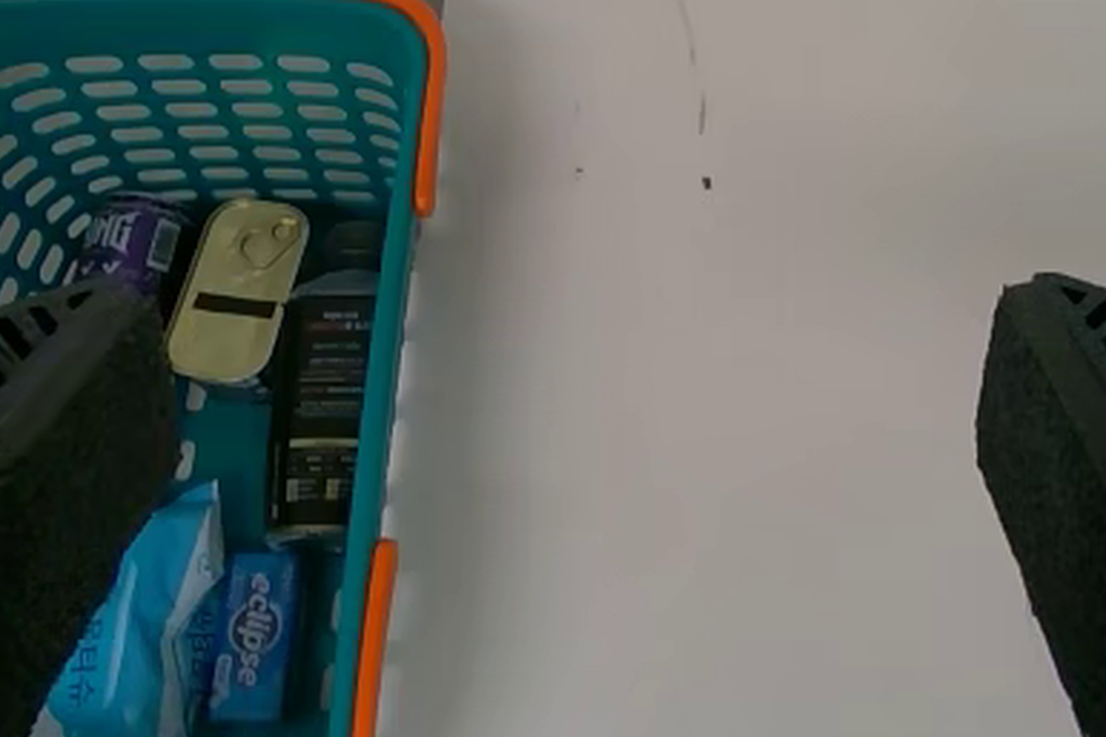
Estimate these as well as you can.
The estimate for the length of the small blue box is 3 inches.
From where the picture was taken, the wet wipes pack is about 19 inches away.
